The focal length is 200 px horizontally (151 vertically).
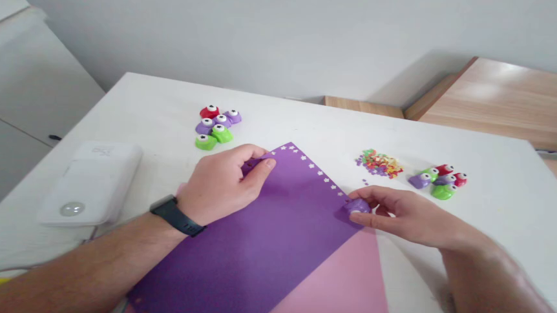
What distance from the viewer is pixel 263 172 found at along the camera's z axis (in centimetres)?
24.9

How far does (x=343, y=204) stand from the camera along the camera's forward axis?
28.3 centimetres

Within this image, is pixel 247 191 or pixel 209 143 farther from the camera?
pixel 209 143

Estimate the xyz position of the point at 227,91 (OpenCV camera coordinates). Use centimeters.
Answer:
(-10.7, -17.8, 45.7)

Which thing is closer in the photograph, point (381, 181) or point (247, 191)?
point (247, 191)

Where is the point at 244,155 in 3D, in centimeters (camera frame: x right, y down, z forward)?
(-3.8, -0.1, 23.3)

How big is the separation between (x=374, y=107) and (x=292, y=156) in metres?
0.88

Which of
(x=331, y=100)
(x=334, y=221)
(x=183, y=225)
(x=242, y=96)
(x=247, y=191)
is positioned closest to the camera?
(x=183, y=225)

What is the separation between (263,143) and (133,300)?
0.32 m

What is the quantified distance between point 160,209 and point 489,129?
1.33 meters

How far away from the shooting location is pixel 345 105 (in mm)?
965

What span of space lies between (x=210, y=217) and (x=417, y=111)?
1.03 metres

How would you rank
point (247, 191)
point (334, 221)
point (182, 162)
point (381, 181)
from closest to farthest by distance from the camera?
point (247, 191) → point (334, 221) → point (182, 162) → point (381, 181)

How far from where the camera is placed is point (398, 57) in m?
0.95

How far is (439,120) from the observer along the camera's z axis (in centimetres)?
85.2

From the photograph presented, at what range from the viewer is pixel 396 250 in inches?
10.74

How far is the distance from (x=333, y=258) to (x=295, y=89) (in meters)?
0.92

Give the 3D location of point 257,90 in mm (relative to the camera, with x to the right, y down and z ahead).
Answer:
(-93, -385, 966)

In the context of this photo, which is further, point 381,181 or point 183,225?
point 381,181

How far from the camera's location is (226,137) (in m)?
0.35

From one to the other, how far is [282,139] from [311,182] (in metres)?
0.15

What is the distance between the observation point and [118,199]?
253 mm

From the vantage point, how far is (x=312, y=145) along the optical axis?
39.2 centimetres
